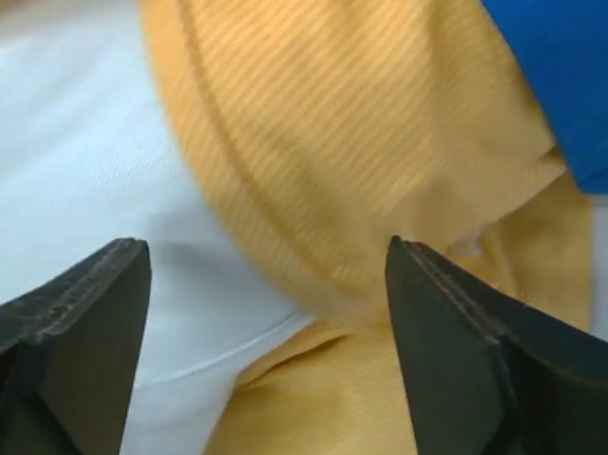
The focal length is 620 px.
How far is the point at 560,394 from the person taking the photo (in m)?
0.07

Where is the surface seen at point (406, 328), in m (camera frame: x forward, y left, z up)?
(0.134, -0.022, -0.022)

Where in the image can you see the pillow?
(5, 154)

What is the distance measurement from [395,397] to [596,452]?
6.91 inches

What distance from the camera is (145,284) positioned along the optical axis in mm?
141

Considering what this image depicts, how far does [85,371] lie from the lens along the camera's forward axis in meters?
0.10

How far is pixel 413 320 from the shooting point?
0.416 feet

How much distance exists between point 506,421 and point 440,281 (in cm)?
3.5

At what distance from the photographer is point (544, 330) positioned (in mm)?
90

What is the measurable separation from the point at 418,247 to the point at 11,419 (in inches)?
3.42

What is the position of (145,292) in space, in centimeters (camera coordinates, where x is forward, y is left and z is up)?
(14.2, 3.7, -1.5)

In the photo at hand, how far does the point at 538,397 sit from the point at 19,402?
62 millimetres

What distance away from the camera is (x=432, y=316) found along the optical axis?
0.367ft

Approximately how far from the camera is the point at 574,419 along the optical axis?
63 mm

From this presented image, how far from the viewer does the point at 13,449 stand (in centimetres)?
7.4
